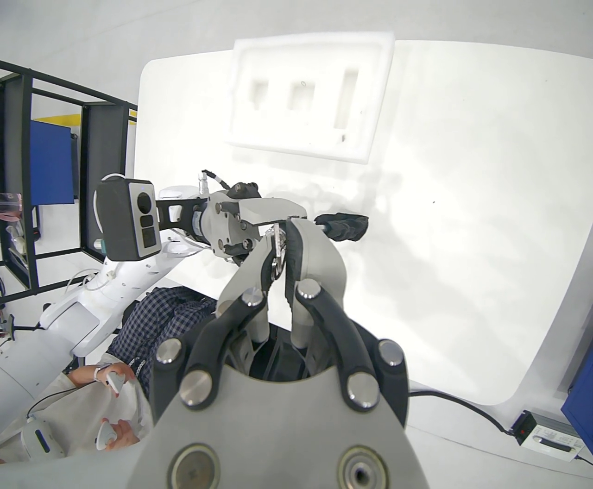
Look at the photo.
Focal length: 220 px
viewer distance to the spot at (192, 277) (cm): 60.9
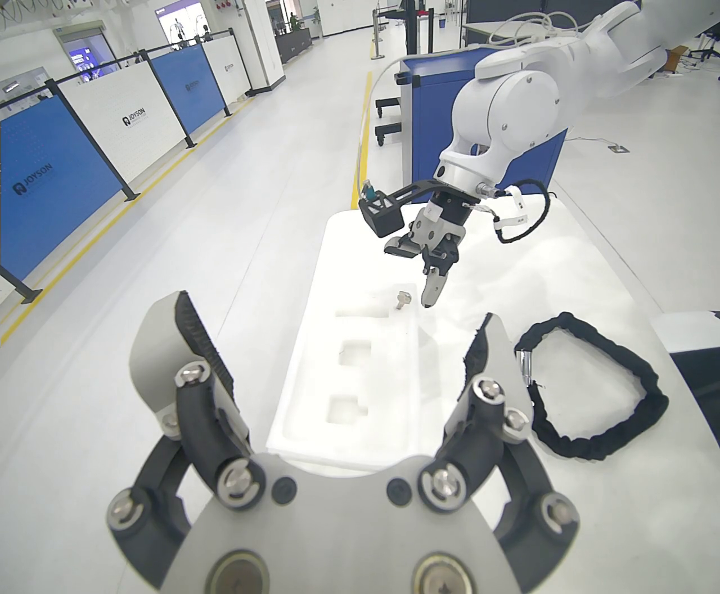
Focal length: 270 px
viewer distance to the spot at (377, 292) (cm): 55.7
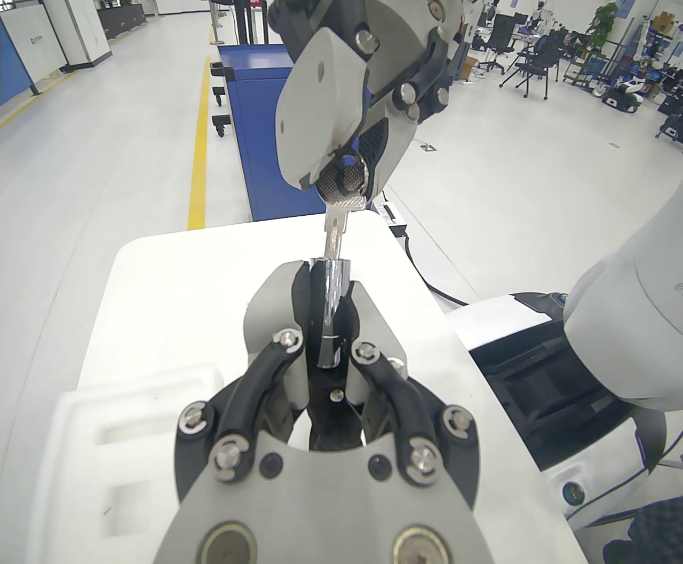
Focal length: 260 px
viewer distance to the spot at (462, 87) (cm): 383.1
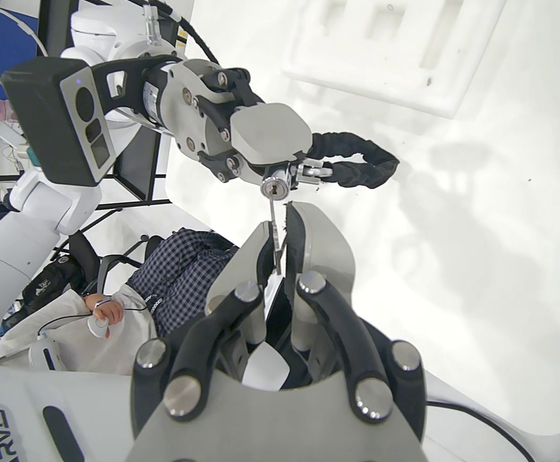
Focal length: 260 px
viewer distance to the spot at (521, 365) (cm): 34.1
